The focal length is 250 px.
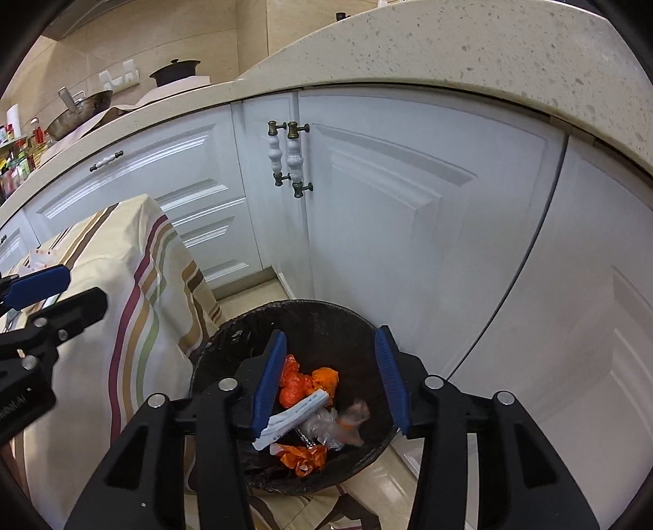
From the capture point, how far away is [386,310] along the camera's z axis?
0.998ft

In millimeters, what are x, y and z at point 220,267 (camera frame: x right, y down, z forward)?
(-399, -25, 852)

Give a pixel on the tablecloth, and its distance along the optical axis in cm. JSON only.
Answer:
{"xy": [134, 310], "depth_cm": 21.1}

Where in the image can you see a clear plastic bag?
(347,420)

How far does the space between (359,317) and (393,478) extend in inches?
19.75

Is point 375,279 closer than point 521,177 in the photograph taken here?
No

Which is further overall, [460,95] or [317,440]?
[317,440]

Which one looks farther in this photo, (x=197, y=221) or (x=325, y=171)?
(x=197, y=221)

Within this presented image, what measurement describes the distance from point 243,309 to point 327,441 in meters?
0.727

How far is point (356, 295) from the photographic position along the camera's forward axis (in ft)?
1.196

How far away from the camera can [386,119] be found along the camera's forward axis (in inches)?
7.02

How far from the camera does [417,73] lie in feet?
0.339

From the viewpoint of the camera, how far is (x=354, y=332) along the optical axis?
34.8 cm

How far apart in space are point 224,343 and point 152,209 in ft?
0.856

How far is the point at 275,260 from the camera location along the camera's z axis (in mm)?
838

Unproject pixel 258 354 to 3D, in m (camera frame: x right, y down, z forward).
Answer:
(-0.116, 0.129, 0.379)

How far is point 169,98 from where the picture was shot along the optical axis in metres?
0.426

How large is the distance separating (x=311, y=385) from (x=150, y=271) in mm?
281

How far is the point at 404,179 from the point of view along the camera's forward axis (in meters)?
0.197

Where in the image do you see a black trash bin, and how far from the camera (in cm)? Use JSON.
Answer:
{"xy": [326, 322], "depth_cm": 37.3}
